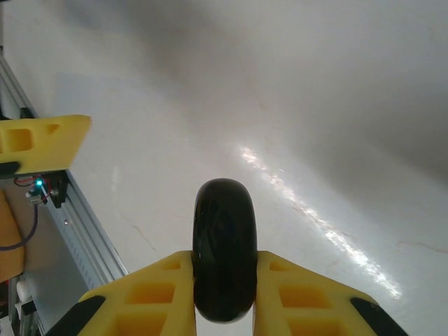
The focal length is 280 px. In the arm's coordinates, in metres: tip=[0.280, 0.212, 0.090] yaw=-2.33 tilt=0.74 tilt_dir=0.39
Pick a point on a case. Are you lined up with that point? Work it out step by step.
Case: at (224, 224)
Spot straight below the gripper: (315, 210)
Offset right in the image ≈ 0.004 m
Offset up in the image ≈ 0.019 m (measured in the arm's xy plane; from this camera angle, the point appears below the landing spot)
Image right, in the arm's axes = (cos(yaw), sin(yaw)) = (cos(-2.33), sin(-2.33)) = (-0.688, -0.725)
Image up, in the arm's axes = (-sin(yaw), cos(yaw)) = (0.725, -0.688)
Move = offset right · image right + offset up · image up = 0.004 · (-0.688, -0.725) + 0.019 · (0.725, -0.688) = (0.011, -0.016) m
Target = tip + move = (0.280, 0.212) + (0.011, -0.016) = (0.291, 0.196) m
Distance to move = √(0.011² + (-0.016)²) = 0.019 m
Lined up (within 0.02 m)? 0.019 < 0.02, so yes
